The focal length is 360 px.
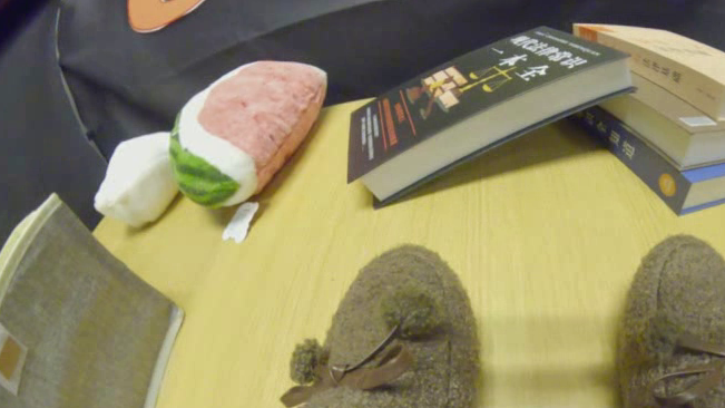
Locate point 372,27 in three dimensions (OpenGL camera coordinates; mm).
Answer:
(-10, 367, -571)

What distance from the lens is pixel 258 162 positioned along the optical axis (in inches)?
14.43

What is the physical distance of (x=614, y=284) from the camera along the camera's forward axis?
0.181 metres

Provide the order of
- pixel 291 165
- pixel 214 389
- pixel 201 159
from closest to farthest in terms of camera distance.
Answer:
pixel 214 389 < pixel 201 159 < pixel 291 165

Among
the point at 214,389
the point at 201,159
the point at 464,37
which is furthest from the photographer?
the point at 464,37

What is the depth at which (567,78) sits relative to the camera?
24.1cm

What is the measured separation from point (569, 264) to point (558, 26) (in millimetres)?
528

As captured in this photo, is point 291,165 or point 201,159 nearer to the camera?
point 201,159

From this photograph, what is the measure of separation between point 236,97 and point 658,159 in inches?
16.99

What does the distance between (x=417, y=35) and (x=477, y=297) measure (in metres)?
0.545

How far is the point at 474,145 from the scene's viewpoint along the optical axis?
28.2 centimetres

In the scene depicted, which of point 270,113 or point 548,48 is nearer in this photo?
point 548,48

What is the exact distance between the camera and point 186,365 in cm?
23.0

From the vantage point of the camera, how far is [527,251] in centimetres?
23.1

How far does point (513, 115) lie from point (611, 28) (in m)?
0.267

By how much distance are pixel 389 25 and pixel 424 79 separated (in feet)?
0.885

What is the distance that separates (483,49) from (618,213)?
0.270m

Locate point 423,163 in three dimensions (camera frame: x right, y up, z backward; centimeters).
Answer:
(4.9, 4.0, -29.7)

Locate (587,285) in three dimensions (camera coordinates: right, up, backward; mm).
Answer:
(140, -55, -188)

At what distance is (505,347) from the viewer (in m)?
0.170

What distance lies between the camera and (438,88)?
13.68 inches

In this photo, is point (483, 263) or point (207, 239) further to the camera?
point (207, 239)

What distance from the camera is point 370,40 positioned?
0.588 metres
